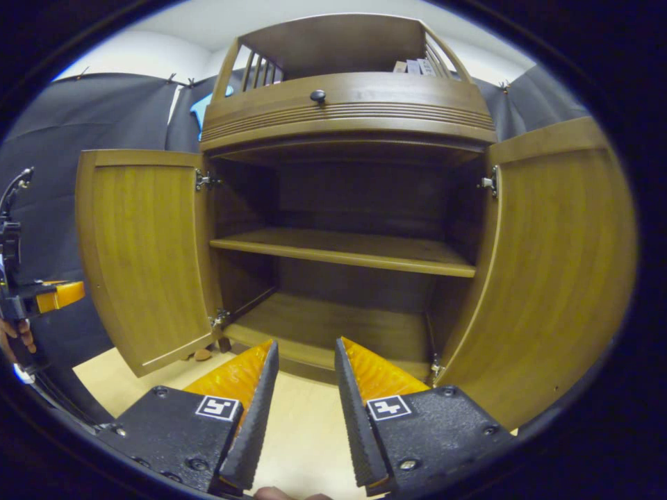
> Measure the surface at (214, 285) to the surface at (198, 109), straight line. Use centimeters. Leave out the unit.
102.8
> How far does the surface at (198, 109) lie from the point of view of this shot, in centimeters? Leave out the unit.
75.1
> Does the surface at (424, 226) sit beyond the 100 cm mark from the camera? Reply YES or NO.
NO
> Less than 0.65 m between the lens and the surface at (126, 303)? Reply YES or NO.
YES
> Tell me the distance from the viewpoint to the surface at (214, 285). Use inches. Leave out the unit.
19.2
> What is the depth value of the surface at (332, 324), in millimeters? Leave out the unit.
628
